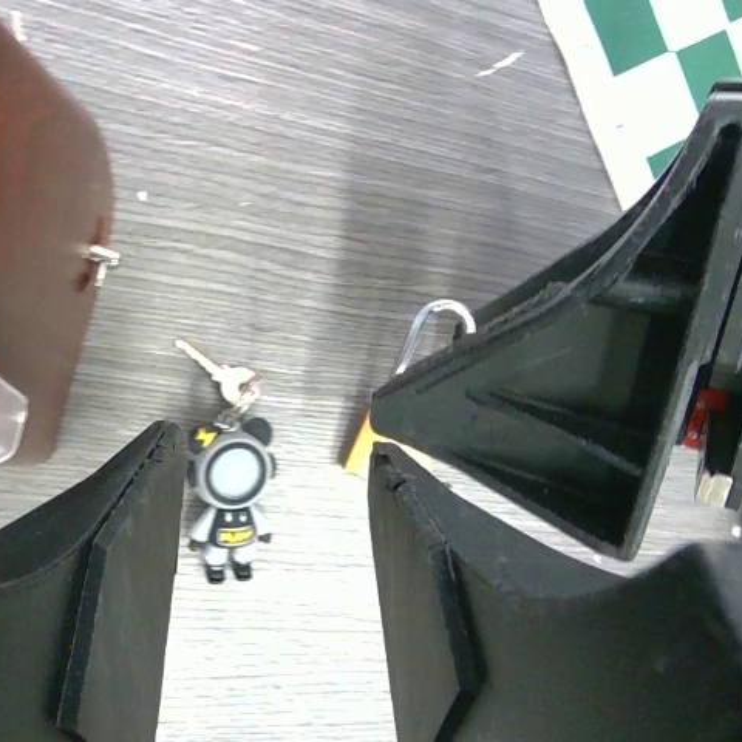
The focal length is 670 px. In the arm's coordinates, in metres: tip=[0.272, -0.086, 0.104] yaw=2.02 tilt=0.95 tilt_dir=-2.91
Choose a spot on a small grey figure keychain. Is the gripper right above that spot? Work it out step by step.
Small grey figure keychain: pixel (229, 487)
Going straight down, the gripper lands at: (214, 437)
Offset right in the picture ≈ 0.005 m
Offset up in the picture ≈ -0.017 m
Picture right, in the arm's axes = (cos(yaw), sin(yaw)) = (cos(2.02), sin(2.02)) = (-0.434, 0.901)
Picture up, in the arm's axes = (-sin(yaw), cos(yaw)) = (-0.901, -0.434)
Move = offset right × picture right + offset up × picture up = 0.005 × (-0.434, 0.901) + (-0.017) × (-0.901, -0.434) = (0.013, 0.012) m
Goal = tip + move = (0.272, -0.086) + (0.013, 0.012) = (0.285, -0.074) m
Distance to move = √(0.013² + 0.012²) = 0.018 m
Lined up (within 0.02 m)? 0.018 < 0.02, so yes
